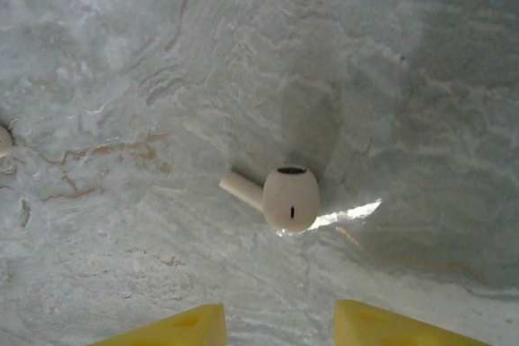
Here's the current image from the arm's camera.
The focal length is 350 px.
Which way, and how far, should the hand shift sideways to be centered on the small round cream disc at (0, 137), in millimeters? left by 112
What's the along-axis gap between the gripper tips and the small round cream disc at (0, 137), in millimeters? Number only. 65
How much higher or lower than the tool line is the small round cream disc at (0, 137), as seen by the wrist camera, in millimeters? up by 31
